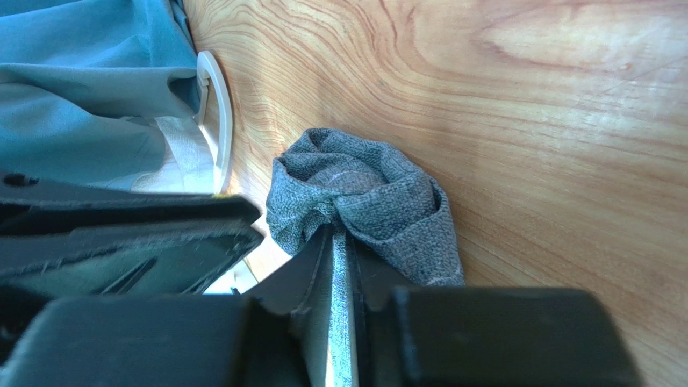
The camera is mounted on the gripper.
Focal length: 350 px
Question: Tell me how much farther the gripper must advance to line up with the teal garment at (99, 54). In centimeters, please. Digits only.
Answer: 28.6

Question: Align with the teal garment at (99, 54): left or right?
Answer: left

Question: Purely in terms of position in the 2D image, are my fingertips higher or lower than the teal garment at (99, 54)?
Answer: lower

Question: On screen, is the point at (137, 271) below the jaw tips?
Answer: yes

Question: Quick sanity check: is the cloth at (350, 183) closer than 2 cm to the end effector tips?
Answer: no

